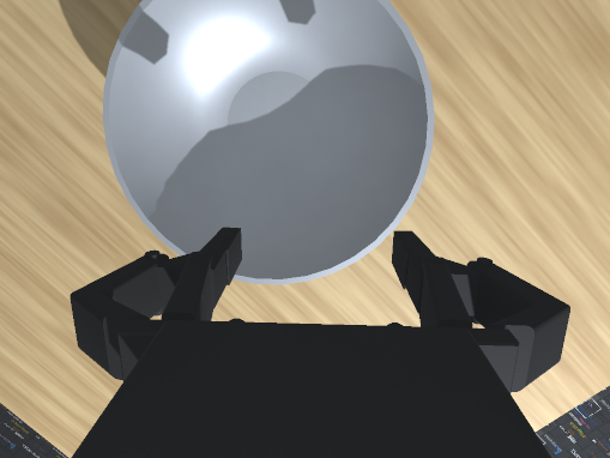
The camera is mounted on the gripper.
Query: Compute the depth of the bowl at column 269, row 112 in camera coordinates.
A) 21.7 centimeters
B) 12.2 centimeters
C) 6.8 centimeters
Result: A
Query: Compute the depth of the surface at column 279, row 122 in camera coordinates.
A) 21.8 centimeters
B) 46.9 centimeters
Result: A
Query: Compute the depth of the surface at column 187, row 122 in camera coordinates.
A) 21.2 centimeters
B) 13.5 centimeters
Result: A
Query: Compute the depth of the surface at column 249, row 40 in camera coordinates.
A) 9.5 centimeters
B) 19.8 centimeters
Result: B
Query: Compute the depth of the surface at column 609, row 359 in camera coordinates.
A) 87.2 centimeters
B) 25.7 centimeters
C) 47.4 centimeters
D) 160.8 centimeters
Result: B
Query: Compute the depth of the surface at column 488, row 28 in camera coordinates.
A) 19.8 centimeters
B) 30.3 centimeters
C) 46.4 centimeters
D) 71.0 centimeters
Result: A
